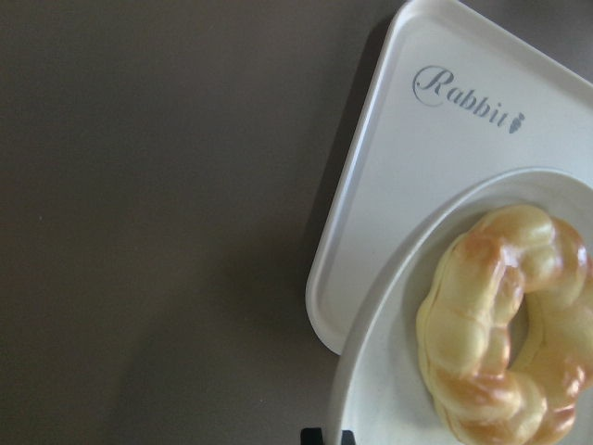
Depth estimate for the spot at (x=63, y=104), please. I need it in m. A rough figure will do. Close to 0.21 m.
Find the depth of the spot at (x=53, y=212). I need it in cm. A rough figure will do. Roughly 21 cm.
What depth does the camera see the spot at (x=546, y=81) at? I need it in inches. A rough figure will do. Maybe 12 in.
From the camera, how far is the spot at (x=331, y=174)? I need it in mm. 255 mm or so.
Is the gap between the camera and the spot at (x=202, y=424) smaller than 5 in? Nope.
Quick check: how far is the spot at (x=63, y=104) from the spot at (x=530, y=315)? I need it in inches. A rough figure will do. I'd say 10 in.
